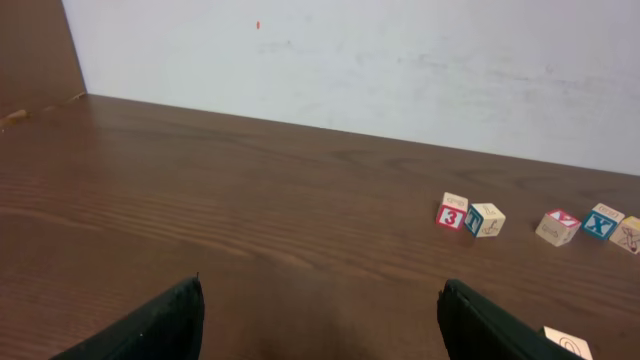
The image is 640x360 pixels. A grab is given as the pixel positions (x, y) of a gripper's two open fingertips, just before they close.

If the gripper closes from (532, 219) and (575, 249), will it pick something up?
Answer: Yes

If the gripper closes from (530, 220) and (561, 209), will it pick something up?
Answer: No

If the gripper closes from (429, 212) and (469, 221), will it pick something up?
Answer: No

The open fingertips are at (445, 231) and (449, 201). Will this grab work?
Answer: Yes

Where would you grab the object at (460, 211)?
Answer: [[431, 202], [447, 229]]

